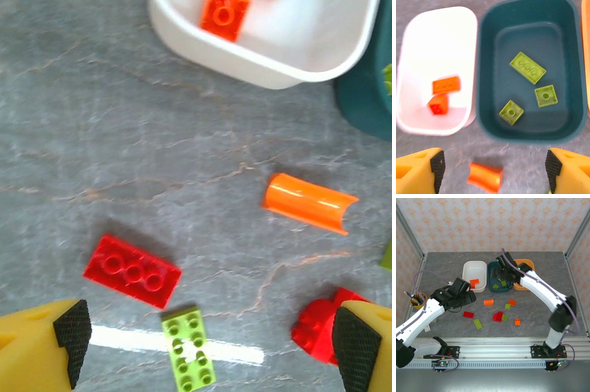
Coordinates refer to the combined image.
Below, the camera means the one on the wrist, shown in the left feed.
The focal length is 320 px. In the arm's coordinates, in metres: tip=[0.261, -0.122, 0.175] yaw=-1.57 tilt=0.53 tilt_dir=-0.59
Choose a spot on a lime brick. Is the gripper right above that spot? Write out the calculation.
Lime brick: pixel (188, 349)
Spot straight below the gripper: (147, 238)
Offset right in the image ≈ 0.030 m
Offset up in the image ≈ -0.089 m
Image right, in the arm's axes = (cos(yaw), sin(yaw)) = (cos(-1.57), sin(-1.57)) = (0.001, -1.000)
Image up, in the arm's axes = (-sin(yaw), cos(yaw)) = (1.000, 0.001)
Move = offset right · image right + offset up · image up = 0.030 · (0.001, -1.000) + (-0.089) · (1.000, 0.001) = (-0.089, -0.030) m
New position = tip + move = (0.261, -0.122) + (-0.089, -0.030) = (0.172, -0.152) m
Length of the move = √((-0.089)² + (-0.030)²) = 0.094 m
Lined up (within 0.02 m)? 0.094 ≥ 0.02, so no
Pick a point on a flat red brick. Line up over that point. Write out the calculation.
Flat red brick: pixel (131, 270)
Spot straight below the gripper: (147, 238)
Offset right in the image ≈ -0.013 m
Offset up in the image ≈ -0.021 m
Image right, in the arm's axes = (cos(yaw), sin(yaw)) = (cos(-1.57), sin(-1.57)) = (0.001, -1.000)
Image up, in the arm's axes = (-sin(yaw), cos(yaw)) = (1.000, 0.001)
Move = offset right · image right + offset up · image up = -0.013 · (0.001, -1.000) + (-0.021) · (1.000, 0.001) = (-0.021, 0.013) m
New position = tip + move = (0.261, -0.122) + (-0.021, 0.013) = (0.240, -0.109) m
Length of the move = √((-0.021)² + 0.013²) = 0.025 m
Lined up to begin with (within 0.02 m)? 0.025 ≥ 0.02, so no
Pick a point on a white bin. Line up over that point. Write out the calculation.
White bin: pixel (277, 75)
Spot straight below the gripper: (147, 238)
Offset right in the image ≈ 0.084 m
Offset up in the image ≈ 0.116 m
Image right, in the arm's axes = (cos(yaw), sin(yaw)) = (cos(-1.57), sin(-1.57)) = (0.001, -1.000)
Image up, in the arm's axes = (-sin(yaw), cos(yaw)) = (1.000, 0.001)
Move = offset right · image right + offset up · image up = 0.084 · (0.001, -1.000) + 0.116 · (1.000, 0.001) = (0.116, -0.084) m
New position = tip + move = (0.261, -0.122) + (0.116, -0.084) = (0.377, -0.206) m
Length of the move = √(0.116² + (-0.084)²) = 0.143 m
Lined up to begin with (within 0.02 m)? 0.143 ≥ 0.02, so no
